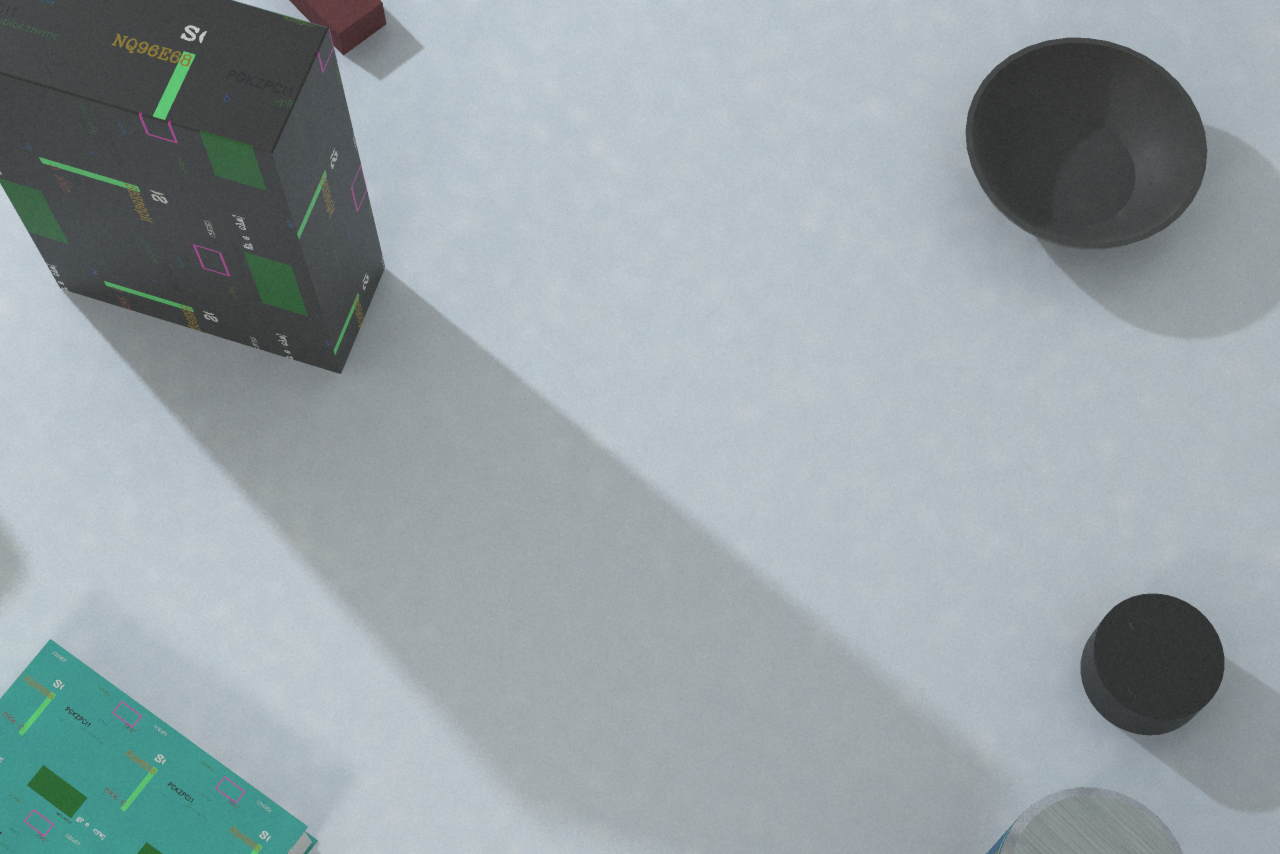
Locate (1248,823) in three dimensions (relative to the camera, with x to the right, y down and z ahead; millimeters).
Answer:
(267, 174, 900)

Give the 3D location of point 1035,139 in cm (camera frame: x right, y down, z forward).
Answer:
(19.8, -14.4, 102.4)

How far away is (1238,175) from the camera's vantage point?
102.2cm

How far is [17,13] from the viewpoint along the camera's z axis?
804 mm

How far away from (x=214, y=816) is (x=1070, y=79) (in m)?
0.54

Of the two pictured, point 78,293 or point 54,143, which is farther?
point 78,293

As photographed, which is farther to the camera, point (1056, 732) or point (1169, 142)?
point (1169, 142)

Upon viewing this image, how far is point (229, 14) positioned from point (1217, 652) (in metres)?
0.50

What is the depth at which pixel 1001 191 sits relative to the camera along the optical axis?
39.51 inches

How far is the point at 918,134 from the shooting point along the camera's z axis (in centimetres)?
102.9

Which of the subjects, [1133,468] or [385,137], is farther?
[385,137]

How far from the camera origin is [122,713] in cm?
88.1

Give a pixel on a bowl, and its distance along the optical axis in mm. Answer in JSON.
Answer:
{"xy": [1086, 143], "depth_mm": 1024}

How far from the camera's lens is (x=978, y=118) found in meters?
1.00

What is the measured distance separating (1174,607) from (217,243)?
447mm

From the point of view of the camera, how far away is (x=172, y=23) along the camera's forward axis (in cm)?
80.3

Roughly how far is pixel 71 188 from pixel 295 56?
139 mm

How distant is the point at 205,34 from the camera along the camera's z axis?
802mm
